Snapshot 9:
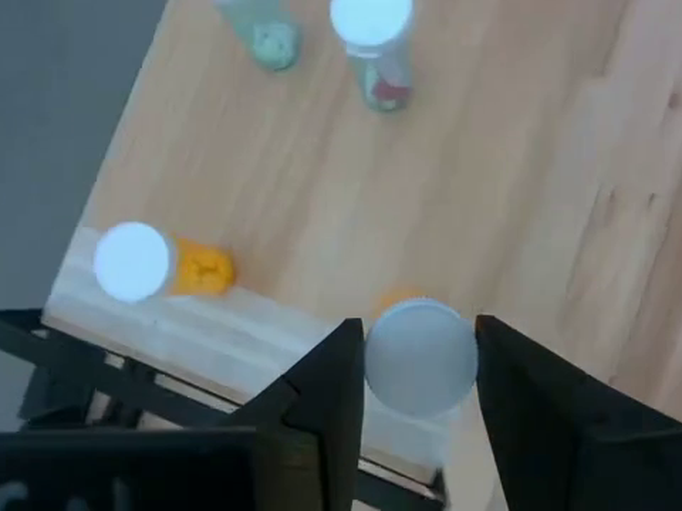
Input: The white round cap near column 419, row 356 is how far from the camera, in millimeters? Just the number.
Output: 101
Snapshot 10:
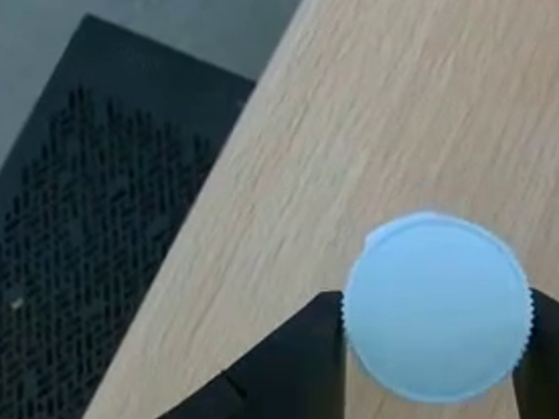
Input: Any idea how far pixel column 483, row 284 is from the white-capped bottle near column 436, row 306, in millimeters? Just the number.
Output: 7
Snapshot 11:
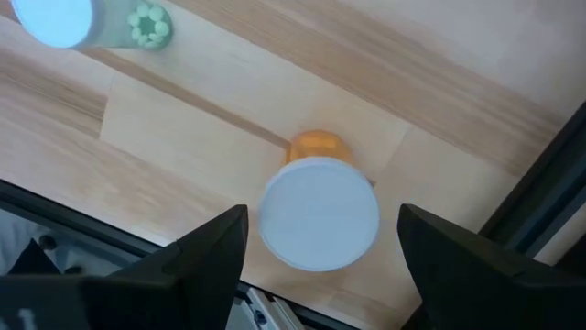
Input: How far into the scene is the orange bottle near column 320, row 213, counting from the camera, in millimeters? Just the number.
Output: 106
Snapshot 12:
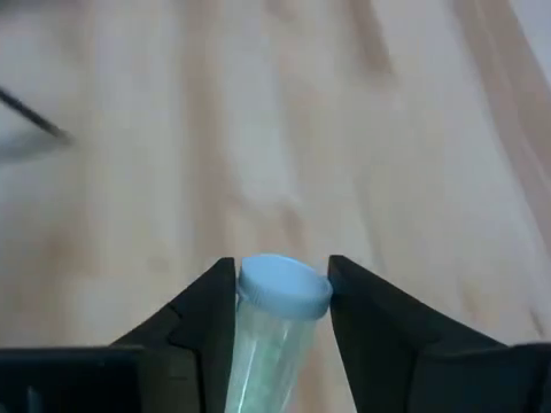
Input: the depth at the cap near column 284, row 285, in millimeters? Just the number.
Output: 101
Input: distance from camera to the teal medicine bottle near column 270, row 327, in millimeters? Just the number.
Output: 101
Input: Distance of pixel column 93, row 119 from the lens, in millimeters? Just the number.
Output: 293
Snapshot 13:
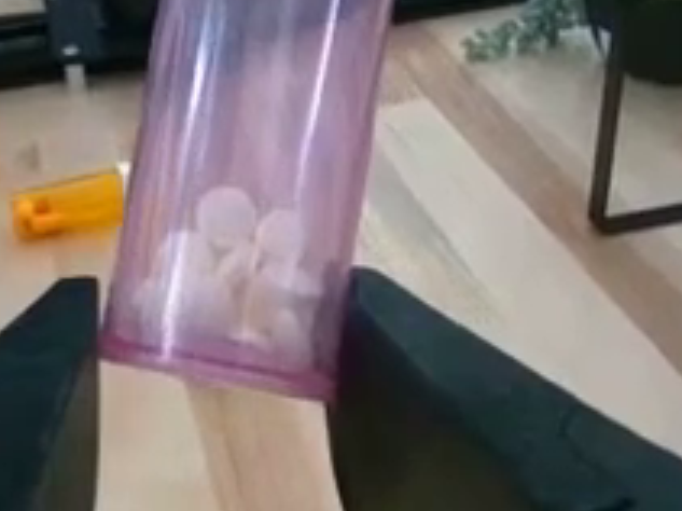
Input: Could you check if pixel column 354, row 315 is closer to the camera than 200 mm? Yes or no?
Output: Yes
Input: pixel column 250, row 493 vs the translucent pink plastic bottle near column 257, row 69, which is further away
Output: pixel column 250, row 493
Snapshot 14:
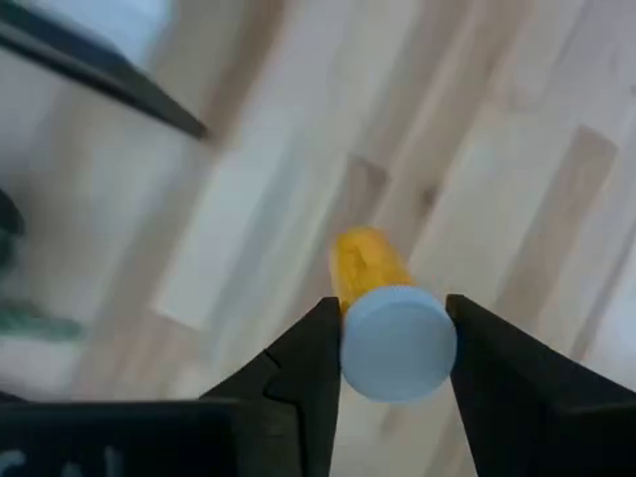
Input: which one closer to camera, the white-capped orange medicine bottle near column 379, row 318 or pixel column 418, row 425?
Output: white-capped orange medicine bottle near column 379, row 318
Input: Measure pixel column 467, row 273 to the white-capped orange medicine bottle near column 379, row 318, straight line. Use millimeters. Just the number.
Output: 307
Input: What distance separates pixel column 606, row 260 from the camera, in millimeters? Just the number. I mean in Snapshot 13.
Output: 481
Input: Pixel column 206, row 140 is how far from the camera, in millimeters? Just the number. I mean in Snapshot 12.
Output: 272
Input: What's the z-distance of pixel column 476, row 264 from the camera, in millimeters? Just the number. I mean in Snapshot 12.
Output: 222
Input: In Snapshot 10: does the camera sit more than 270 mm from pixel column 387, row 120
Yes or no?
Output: No
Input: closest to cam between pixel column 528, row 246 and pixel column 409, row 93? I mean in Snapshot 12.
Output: pixel column 528, row 246
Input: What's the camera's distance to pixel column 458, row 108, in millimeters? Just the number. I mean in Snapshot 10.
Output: 151
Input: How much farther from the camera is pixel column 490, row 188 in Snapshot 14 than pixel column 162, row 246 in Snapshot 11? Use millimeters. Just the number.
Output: 171
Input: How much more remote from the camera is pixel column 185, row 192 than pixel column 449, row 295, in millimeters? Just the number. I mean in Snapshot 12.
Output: 43
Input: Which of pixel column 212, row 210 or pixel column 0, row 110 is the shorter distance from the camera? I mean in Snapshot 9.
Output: pixel column 212, row 210
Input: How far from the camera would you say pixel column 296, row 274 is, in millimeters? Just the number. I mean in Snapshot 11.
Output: 197
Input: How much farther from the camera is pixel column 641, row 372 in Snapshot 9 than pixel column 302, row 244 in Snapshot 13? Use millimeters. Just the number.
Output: 210
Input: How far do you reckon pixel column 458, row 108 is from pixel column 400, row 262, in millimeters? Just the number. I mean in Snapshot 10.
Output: 74
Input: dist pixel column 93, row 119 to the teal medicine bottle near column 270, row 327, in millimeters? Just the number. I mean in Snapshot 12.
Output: 264
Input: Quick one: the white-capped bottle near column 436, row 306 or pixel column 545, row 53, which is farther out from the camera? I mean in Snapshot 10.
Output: pixel column 545, row 53
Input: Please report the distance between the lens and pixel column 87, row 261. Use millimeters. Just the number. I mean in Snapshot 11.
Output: 198
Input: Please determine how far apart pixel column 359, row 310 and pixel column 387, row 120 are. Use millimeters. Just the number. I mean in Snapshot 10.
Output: 74
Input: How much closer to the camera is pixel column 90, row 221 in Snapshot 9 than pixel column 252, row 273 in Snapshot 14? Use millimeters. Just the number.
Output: 135
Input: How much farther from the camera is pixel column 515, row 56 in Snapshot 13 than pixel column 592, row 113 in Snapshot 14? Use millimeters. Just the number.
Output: 291
